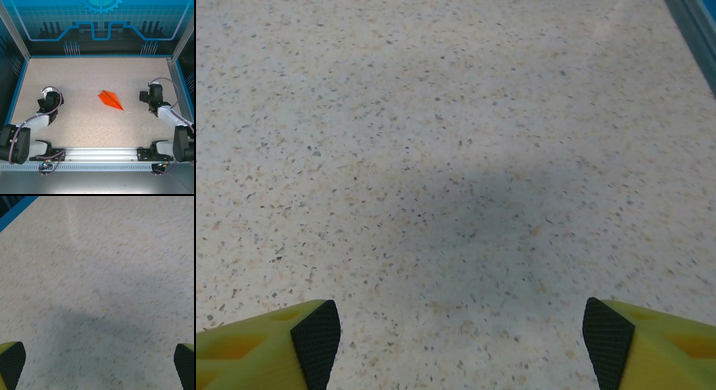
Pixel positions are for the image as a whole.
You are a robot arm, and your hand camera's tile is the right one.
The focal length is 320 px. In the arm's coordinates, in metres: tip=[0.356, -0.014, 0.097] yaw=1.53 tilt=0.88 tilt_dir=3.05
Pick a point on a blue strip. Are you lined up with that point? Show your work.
Blue strip: pixel (695, 24)
Going straight down, the gripper lands at: (452, 327)
Error right in the image ≈ 0.209 m
Error up in the image ≈ 0.239 m
Image right, in the arm's axes = (cos(yaw), sin(yaw)) = (cos(1.53), sin(1.53)) = (0.041, 0.999)
Image up, in the arm's axes = (-sin(yaw), cos(yaw)) = (-0.999, 0.041)
Move = error right × image right + error up × image up = 0.209 × (0.041, 0.999) + 0.239 × (-0.999, 0.041) = (-0.230, 0.219) m
Target = tip + move = (0.356, -0.014) + (-0.230, 0.219) = (0.126, 0.205) m
Distance to move = √((-0.230)² + 0.219²) = 0.318 m
Lined up (within 0.02 m)? 0.318 ≥ 0.02, so no
